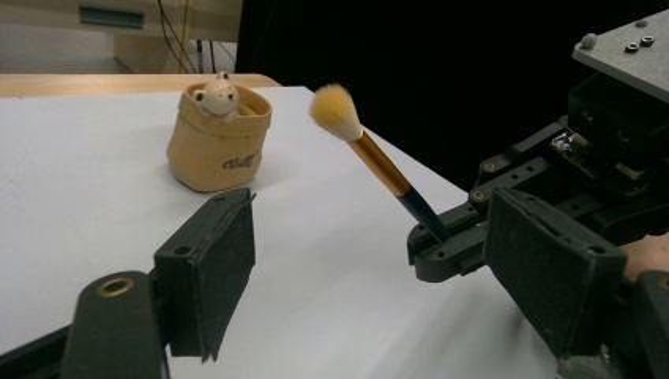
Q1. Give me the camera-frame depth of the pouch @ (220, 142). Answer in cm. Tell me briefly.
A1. Roughly 28.0 cm.

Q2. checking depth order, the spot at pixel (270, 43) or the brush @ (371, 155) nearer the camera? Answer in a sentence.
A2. The brush @ (371, 155) is nearer.

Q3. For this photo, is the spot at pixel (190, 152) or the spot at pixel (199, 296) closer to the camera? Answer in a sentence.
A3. The spot at pixel (199, 296) is nearer the lens.

